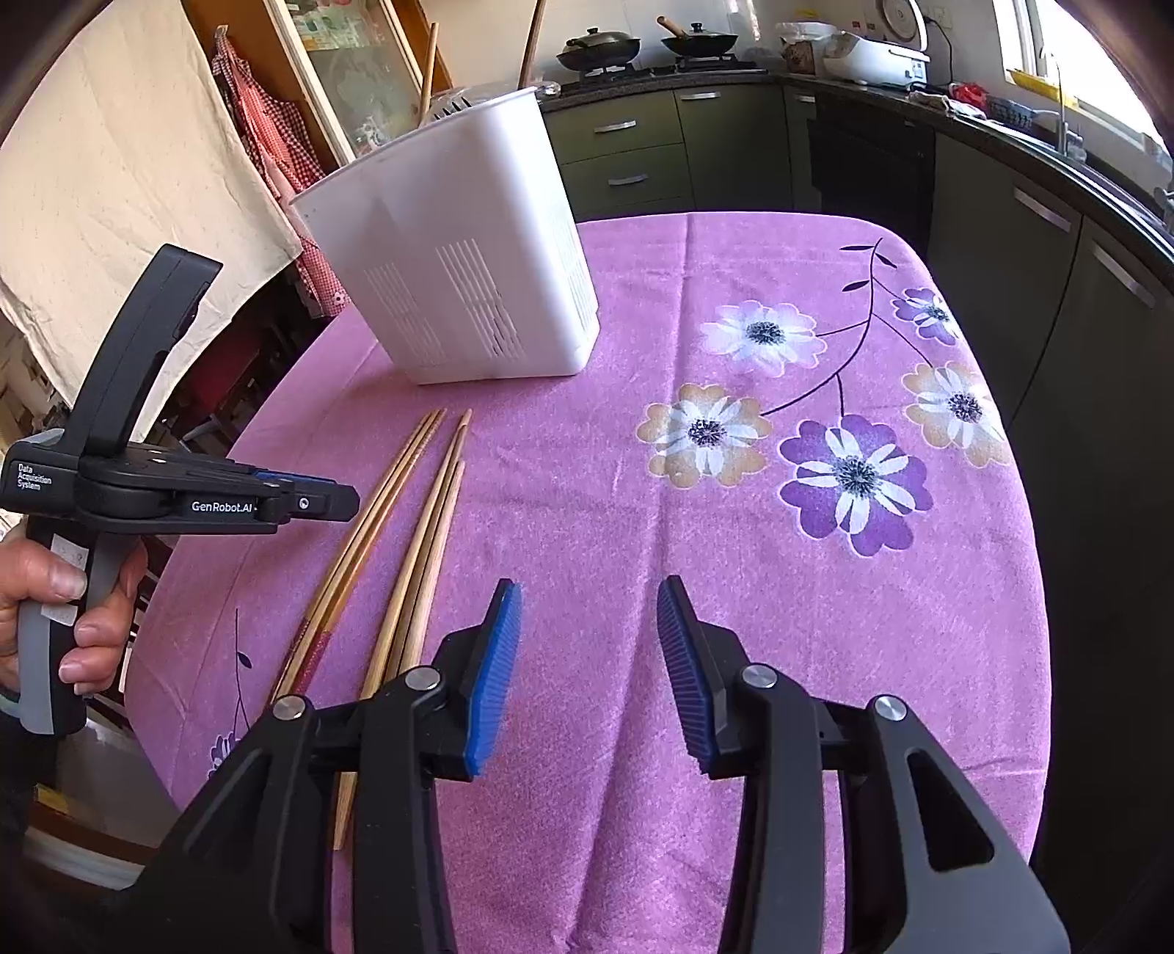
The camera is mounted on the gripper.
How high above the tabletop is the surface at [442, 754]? 9.1 cm
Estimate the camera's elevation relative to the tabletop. 16.0 cm
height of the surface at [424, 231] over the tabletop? 10.8 cm
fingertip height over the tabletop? 3.8 cm
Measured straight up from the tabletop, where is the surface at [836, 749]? 7.1 cm
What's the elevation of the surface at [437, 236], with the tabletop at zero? 10.3 cm
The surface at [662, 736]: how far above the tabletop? 0.0 cm
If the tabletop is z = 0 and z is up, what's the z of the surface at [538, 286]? 6.3 cm
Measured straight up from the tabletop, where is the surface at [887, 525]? 0.0 cm
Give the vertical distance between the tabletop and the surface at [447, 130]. 15.2 cm
